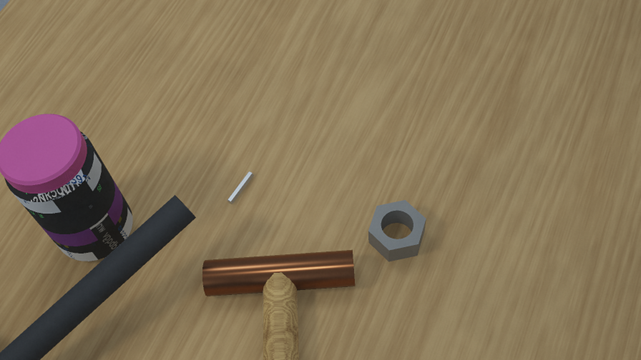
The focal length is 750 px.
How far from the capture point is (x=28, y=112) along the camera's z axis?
2.179ft

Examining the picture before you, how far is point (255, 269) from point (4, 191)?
23.7cm

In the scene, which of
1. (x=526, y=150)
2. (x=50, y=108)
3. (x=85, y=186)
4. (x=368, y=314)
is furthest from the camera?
(x=50, y=108)

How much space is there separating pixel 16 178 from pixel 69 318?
0.101 m

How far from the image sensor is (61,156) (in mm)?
490

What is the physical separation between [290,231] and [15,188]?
0.667 feet

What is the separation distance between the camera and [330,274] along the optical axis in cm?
53.8

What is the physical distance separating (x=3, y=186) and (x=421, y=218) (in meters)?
0.349

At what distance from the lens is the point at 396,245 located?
55.0 centimetres

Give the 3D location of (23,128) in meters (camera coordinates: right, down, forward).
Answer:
(-0.200, -0.035, 0.504)

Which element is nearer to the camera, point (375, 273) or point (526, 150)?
point (375, 273)

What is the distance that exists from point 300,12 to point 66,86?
0.737 feet

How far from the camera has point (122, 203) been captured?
0.570 metres

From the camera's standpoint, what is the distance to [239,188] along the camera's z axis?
0.602m

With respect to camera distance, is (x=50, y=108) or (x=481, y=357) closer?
(x=481, y=357)

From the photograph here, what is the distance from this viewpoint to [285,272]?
0.539 metres

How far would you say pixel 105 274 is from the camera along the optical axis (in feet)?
1.666

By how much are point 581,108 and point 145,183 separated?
0.369 m

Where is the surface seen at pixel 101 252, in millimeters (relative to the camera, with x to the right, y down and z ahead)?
(-167, 55, 570)

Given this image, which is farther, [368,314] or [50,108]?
[50,108]

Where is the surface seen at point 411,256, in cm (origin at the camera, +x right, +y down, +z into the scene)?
(6.9, 5.8, 56.5)

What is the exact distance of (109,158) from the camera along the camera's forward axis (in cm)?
63.3

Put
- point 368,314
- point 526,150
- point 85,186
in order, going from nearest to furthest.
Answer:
1. point 85,186
2. point 368,314
3. point 526,150
